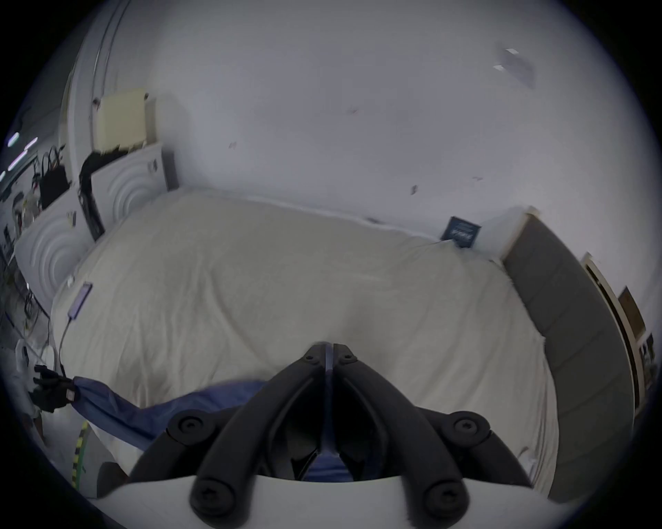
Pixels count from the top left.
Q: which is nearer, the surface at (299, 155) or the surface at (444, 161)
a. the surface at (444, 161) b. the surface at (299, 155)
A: a
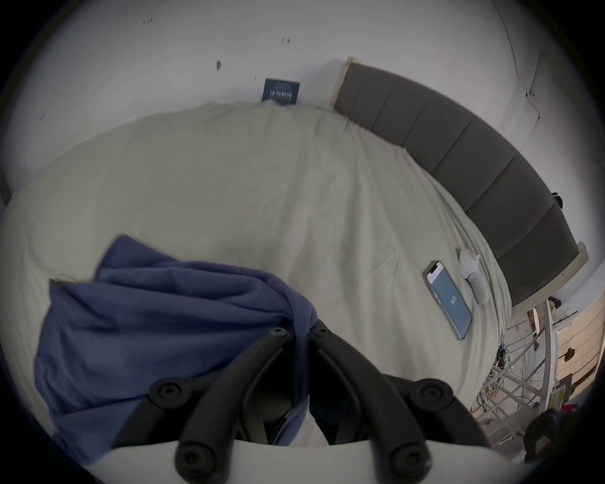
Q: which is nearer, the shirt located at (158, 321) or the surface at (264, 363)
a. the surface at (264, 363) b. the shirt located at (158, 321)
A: a
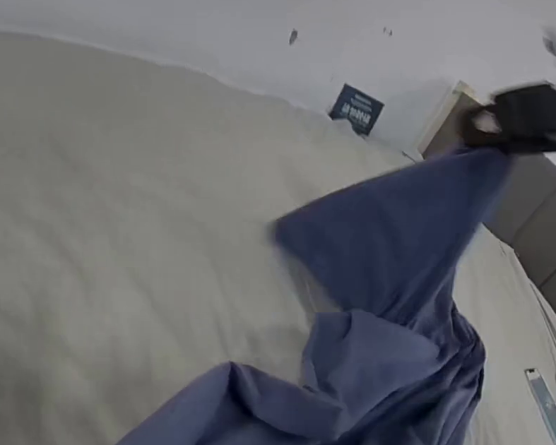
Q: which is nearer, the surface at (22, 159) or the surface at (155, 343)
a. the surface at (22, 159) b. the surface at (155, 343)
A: b
